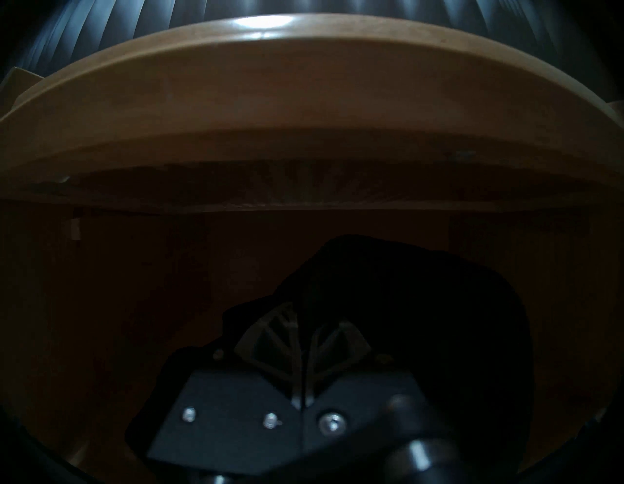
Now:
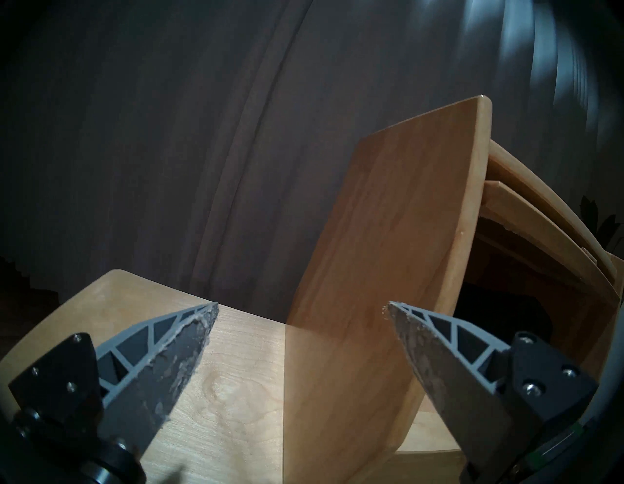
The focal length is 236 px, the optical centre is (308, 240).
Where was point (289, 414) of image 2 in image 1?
out of view
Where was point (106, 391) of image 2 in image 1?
on the gripper
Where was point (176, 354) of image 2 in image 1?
on the gripper
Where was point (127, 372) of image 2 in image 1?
on the gripper
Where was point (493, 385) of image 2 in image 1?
on the gripper
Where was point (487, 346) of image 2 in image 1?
on the gripper
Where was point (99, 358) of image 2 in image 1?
on the gripper
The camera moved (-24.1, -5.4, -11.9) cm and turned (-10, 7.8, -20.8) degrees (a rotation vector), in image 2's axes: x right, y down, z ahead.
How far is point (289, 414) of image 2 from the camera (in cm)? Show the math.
In image 1: out of view, so can't triangulate
Depth by eye ≈ 27.8 cm
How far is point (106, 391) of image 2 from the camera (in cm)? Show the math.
In image 1: it moves with the camera, so can't triangulate
Depth by eye ≈ 4.7 cm
